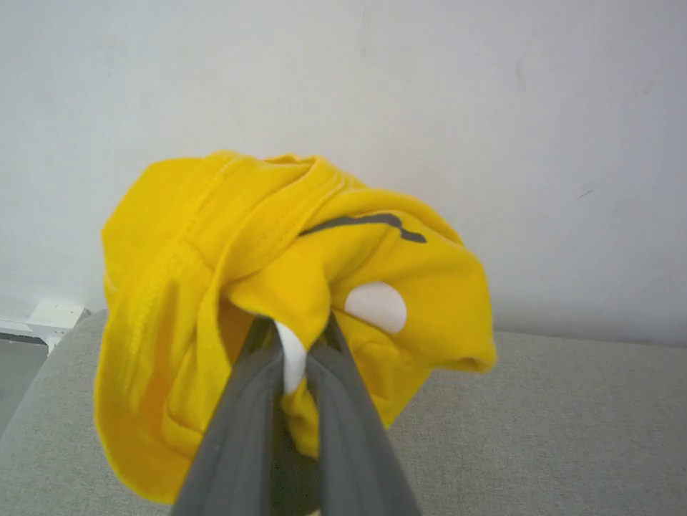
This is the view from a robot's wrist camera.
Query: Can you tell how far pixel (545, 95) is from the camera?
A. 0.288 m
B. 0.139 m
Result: A
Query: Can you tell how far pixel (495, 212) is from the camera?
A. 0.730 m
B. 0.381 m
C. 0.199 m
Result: B
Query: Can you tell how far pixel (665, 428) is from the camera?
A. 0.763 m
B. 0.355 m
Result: B
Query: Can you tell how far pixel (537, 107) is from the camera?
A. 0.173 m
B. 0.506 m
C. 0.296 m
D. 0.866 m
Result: C
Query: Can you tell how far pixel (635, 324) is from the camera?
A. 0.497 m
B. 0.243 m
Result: A
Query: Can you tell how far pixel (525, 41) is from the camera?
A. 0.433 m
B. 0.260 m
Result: B
